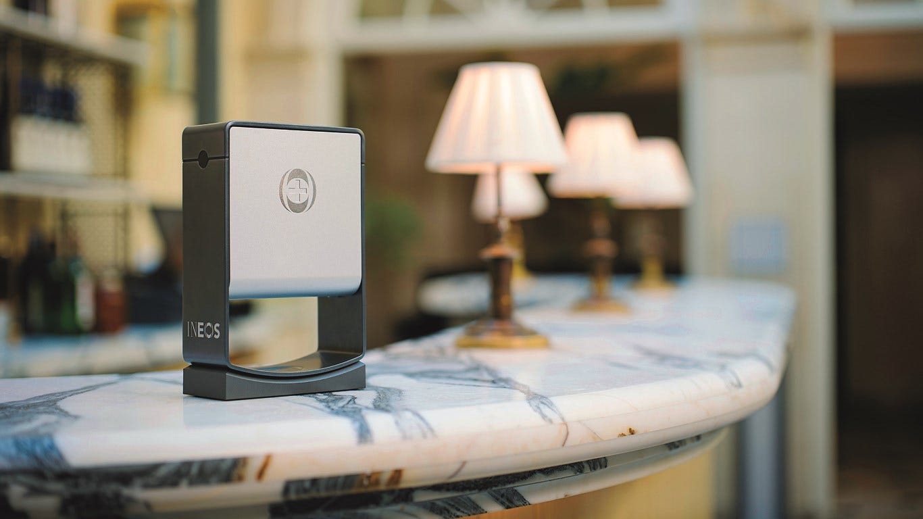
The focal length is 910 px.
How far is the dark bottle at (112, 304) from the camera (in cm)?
286.5
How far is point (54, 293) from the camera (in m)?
2.797
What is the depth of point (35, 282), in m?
2.812
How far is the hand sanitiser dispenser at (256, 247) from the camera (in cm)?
96.5
